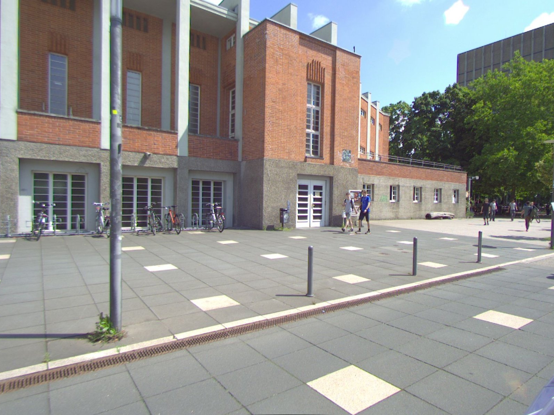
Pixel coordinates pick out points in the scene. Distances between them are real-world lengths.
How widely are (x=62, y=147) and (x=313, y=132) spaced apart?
10.7 metres

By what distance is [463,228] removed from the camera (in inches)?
751

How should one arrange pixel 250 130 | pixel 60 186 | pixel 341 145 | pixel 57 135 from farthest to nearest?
pixel 341 145
pixel 250 130
pixel 60 186
pixel 57 135

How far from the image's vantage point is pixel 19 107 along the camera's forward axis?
46.1ft

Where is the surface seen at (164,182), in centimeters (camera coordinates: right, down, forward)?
(-496, -107, 1541)

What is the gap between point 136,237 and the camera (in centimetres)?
1182

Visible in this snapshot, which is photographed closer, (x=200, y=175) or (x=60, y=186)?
(x=60, y=186)

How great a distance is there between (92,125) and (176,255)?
7.44m

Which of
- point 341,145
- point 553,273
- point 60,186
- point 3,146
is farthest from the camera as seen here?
point 341,145

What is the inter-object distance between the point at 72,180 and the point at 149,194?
2904mm

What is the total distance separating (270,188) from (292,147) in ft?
7.33

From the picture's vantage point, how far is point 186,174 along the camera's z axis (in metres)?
15.3

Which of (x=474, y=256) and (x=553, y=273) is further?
(x=474, y=256)

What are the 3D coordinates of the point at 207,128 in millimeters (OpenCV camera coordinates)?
(-3703, -4074, 18494)

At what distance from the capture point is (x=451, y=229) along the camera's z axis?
17.8 m

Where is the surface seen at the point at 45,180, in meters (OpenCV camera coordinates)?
(-8.57, -0.98, 13.10)

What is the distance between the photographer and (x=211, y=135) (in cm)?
1863

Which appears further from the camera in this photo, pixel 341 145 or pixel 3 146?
pixel 341 145

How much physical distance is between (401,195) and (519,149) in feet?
63.9

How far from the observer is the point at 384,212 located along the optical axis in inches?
956

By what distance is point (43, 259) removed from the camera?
795 centimetres

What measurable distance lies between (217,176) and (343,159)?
258 inches

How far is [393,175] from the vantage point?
978 inches
